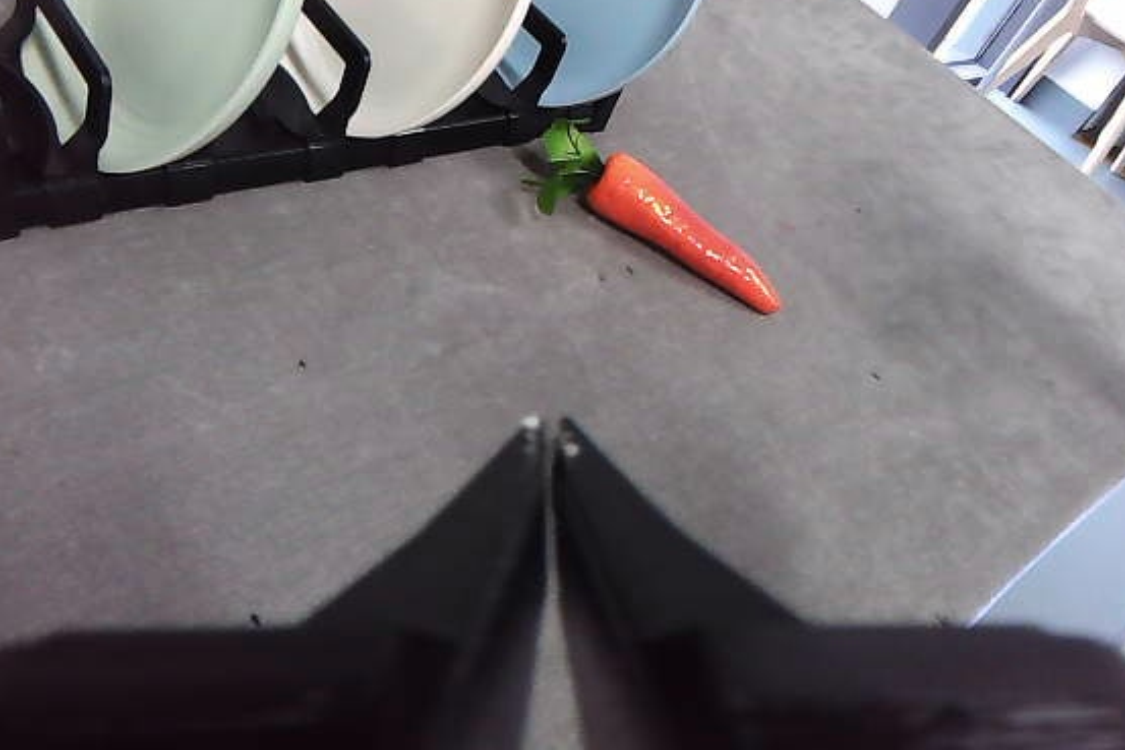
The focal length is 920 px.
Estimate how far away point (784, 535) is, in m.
0.455
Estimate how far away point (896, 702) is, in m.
0.052
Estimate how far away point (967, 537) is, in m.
0.501
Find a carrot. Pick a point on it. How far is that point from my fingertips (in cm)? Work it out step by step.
Where the fingertips would meet: pixel (549, 450), depth ≈ 13.3 cm
Carrot: pixel (623, 190), depth ≈ 56.8 cm
Ahead = object depth − fingertip depth = 56.8 − 13.3 = 43.5 cm
Right of the fingertips ≈ 4.5 cm
Down from the fingertips ≈ -7.2 cm
Total distance = √(ahead² + right² + down²) = √(43.5² + 4.5² + (-7.2)²) = 44.3 cm
